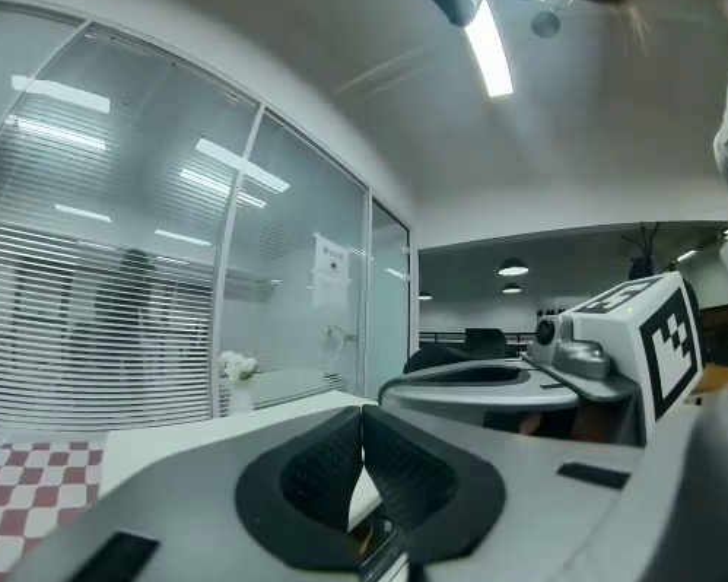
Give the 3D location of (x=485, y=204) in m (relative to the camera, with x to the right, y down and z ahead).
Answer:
(1.375, -0.974, 2.230)

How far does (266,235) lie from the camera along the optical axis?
3.306ft

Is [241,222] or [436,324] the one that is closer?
[241,222]

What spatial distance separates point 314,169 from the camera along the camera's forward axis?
1.301 meters

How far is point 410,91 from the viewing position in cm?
166.5

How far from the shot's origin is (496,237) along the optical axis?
6.951ft

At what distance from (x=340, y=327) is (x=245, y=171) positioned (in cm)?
105.7

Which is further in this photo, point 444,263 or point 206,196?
point 444,263

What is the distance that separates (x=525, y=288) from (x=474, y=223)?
8.682ft

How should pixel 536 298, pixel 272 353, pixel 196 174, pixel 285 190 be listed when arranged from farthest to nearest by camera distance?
1. pixel 536 298
2. pixel 285 190
3. pixel 272 353
4. pixel 196 174

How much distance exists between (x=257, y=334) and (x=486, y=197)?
261.6 cm

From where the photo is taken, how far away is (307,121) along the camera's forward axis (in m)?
1.242

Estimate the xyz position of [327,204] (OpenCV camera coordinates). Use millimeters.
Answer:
(-239, -571, 1383)

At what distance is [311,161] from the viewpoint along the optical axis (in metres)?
1.276

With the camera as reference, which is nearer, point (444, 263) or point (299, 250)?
point (299, 250)

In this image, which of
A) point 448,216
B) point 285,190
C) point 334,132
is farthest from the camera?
point 448,216

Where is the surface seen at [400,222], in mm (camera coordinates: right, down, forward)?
(398, -745, 2312)

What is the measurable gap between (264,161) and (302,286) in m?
0.715

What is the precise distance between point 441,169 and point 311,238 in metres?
2.230

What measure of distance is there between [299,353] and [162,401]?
26.98 inches

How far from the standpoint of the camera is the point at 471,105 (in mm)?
1699

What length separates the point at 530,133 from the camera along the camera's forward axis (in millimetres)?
1788

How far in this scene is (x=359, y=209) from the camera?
1686mm
